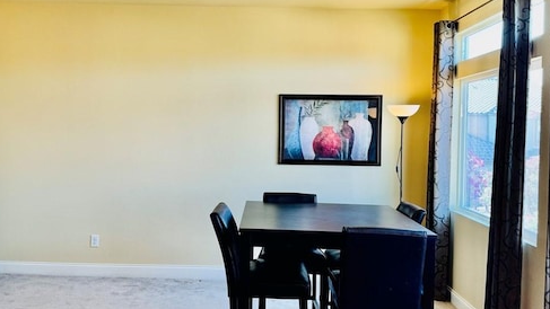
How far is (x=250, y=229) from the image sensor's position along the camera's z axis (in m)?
2.61

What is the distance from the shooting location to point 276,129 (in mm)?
4369

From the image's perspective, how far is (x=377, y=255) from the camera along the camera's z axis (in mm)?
2455

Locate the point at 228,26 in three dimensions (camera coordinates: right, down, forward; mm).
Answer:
(-463, -1278, 4293)

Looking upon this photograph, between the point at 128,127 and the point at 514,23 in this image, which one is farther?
the point at 128,127

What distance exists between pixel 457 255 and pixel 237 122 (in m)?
2.32

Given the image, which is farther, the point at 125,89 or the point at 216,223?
the point at 125,89

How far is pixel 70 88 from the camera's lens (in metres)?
4.23

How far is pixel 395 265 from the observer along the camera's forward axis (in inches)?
97.1

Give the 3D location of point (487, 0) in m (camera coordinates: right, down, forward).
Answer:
(1.65, -1.21, 3.47)

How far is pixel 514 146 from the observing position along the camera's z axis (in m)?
2.73

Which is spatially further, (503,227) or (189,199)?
(189,199)

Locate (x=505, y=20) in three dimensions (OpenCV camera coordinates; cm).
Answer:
(146, -85, 284)

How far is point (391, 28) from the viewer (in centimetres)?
438

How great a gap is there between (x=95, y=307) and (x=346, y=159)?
2.63 m

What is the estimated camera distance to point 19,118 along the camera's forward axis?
4.22 metres

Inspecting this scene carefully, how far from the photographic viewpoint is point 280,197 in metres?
3.72

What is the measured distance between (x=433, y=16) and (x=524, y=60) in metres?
1.89

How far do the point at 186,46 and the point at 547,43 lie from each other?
299 cm

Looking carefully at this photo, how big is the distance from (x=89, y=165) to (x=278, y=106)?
77.9 inches

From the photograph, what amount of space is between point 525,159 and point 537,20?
0.89 metres
